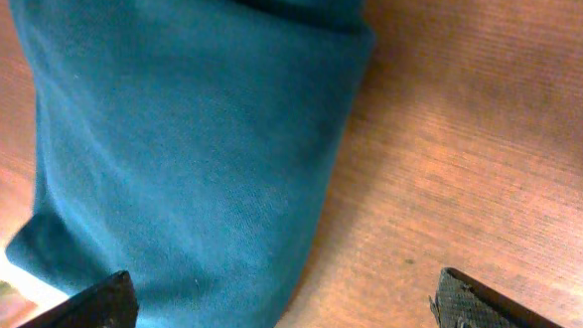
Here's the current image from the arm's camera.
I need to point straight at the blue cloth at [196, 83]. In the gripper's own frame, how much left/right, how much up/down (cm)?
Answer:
It's 2.9 centimetres to the left and 5.2 centimetres up.
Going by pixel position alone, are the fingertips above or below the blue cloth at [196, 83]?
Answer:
In the photo, the fingertips are below the blue cloth at [196, 83].
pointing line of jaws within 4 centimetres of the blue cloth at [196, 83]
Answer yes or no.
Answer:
No.
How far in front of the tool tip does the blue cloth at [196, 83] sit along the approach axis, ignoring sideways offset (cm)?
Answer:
That'd be 3.4 centimetres.
